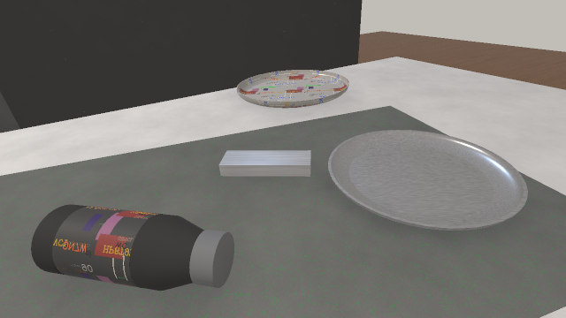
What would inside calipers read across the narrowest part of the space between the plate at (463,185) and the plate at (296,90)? 11.3 cm
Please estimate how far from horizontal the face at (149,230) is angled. 12°
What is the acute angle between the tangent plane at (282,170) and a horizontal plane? 88°
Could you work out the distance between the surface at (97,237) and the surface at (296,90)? 38.4 cm
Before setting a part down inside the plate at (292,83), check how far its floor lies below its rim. 1.3 cm
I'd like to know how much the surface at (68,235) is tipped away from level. 35°
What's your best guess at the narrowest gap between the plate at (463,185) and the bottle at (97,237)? 9.5 cm
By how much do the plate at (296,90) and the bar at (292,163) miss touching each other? 13.1 cm
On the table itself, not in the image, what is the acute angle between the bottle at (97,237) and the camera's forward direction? 76°
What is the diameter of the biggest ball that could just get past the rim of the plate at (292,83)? 17.9 cm
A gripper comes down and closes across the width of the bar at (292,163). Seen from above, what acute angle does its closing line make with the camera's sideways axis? 82°
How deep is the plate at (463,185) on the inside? 0.9 cm
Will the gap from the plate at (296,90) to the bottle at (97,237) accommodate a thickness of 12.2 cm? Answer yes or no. yes
